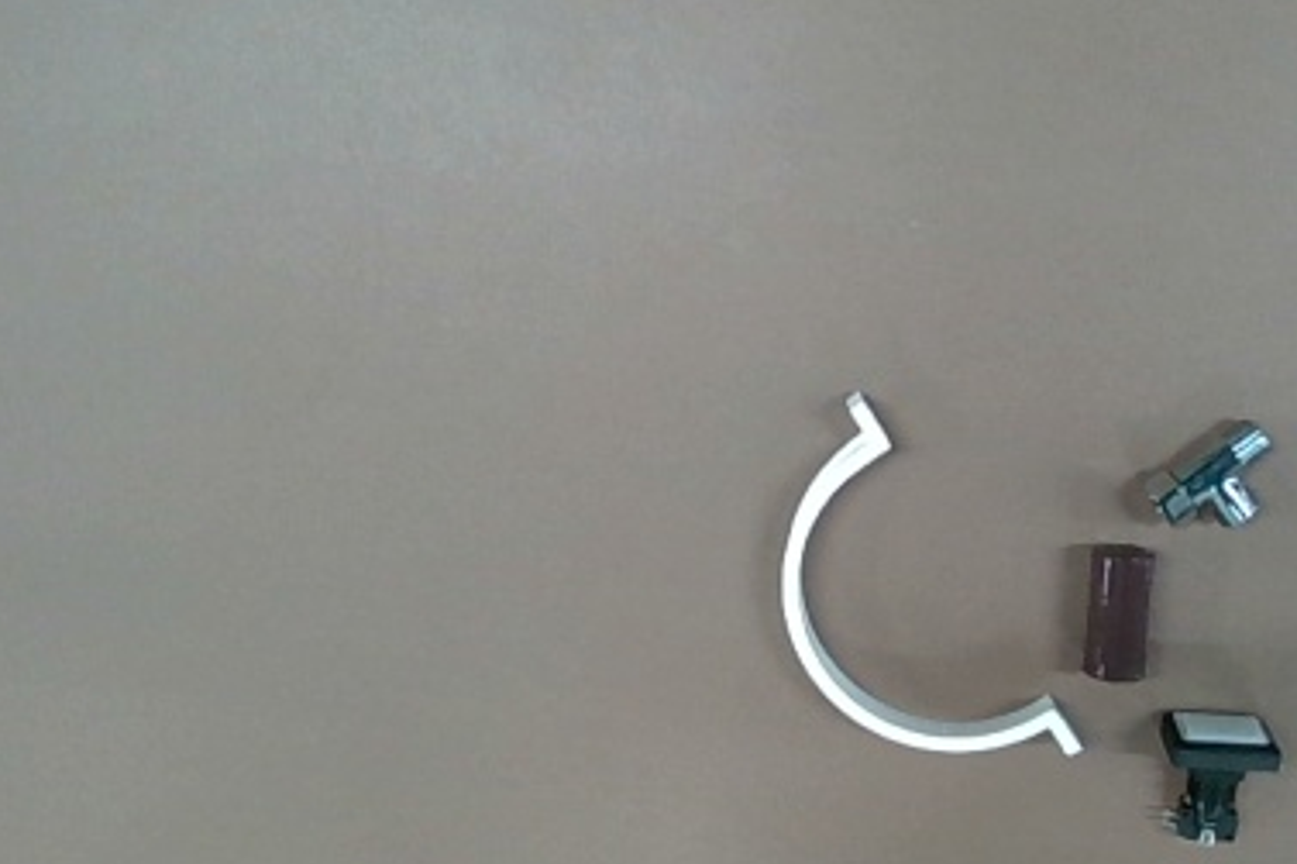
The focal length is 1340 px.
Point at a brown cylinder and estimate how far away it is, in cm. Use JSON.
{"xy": [1123, 573], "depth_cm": 61.8}
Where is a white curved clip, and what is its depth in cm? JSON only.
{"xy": [1030, 721], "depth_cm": 63.8}
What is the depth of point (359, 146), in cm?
62.2
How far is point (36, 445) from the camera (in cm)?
65.6
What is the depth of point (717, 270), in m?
0.62
